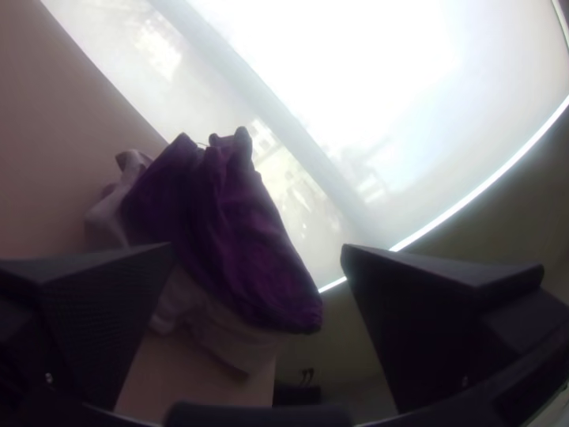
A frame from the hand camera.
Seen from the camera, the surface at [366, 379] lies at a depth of 125 centimetres.
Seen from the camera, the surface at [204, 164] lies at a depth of 27 centimetres.
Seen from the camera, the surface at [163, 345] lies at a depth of 27 centimetres.
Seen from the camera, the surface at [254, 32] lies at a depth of 52 centimetres.
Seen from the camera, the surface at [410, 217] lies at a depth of 77 centimetres.
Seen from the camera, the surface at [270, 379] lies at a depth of 38 centimetres.
